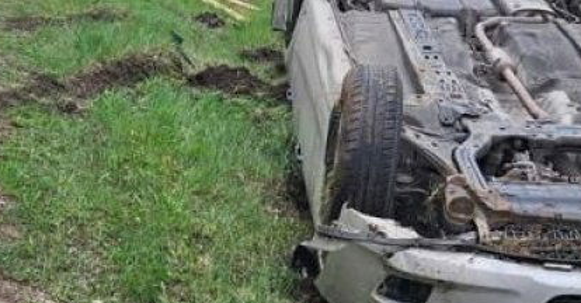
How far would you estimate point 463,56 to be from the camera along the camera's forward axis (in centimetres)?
525

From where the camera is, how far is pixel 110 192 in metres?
4.83

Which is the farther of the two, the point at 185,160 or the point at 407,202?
the point at 185,160

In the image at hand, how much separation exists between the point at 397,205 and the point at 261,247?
86 cm

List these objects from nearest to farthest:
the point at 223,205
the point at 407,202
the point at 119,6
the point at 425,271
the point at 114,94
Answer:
the point at 425,271 → the point at 407,202 → the point at 223,205 → the point at 114,94 → the point at 119,6

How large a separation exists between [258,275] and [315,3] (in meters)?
2.00

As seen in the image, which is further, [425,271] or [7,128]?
[7,128]

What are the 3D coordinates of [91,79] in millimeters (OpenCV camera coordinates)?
(-1297, -473, 6393)

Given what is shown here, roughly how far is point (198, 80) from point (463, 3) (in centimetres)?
203

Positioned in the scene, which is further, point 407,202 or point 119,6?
point 119,6

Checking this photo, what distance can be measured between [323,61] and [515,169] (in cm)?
136

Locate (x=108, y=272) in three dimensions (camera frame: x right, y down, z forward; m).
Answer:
(-0.77, 0.52, 4.20)

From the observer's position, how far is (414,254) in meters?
3.40

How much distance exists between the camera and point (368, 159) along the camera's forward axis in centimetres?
382

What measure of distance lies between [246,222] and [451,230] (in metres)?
1.45

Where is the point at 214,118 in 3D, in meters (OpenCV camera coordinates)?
(-0.48, -0.21, 6.12)

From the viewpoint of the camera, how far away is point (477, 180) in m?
3.69

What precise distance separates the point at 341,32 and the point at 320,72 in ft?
1.43

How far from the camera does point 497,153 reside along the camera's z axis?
4074 millimetres

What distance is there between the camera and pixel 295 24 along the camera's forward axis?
21.1 feet

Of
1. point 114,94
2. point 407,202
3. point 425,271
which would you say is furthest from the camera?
point 114,94

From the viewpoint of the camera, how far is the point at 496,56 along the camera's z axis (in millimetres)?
5192

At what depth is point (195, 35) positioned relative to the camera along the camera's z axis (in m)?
8.35
